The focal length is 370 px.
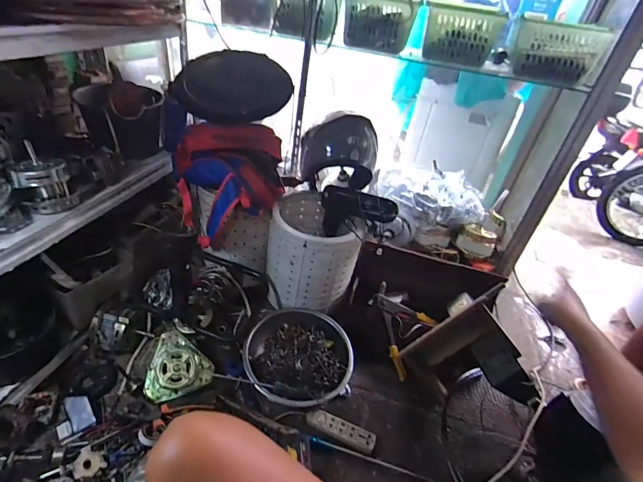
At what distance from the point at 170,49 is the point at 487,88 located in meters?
1.256

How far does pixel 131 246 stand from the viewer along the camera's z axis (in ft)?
3.500

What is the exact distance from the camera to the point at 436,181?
4.359 feet

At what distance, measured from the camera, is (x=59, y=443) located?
31.49 inches

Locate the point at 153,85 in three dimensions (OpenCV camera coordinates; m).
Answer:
(-0.658, -0.608, 1.406)

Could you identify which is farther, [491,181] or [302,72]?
[491,181]

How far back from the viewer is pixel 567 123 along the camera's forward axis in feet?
3.216

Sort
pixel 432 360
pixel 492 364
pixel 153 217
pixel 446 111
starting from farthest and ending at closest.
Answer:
pixel 446 111, pixel 153 217, pixel 432 360, pixel 492 364

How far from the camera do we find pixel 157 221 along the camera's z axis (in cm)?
116.0

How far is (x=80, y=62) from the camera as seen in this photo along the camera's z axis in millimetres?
1159

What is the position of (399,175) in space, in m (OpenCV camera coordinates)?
(0.283, -0.242, 1.365)

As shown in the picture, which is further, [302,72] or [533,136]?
[533,136]

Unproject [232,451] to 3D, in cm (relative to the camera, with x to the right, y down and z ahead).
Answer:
(-10.4, 24.5, 42.3)

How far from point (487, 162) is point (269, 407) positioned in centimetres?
131.0

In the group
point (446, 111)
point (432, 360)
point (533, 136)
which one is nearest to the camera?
point (432, 360)

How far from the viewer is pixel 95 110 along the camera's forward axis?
1.004 metres

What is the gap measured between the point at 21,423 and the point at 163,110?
2.919 ft

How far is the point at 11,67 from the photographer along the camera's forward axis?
2.981ft

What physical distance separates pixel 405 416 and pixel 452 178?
802 millimetres

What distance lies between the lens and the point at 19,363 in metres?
0.840

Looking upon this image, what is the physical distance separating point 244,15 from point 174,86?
32.1cm

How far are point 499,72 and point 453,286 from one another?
66.7 centimetres
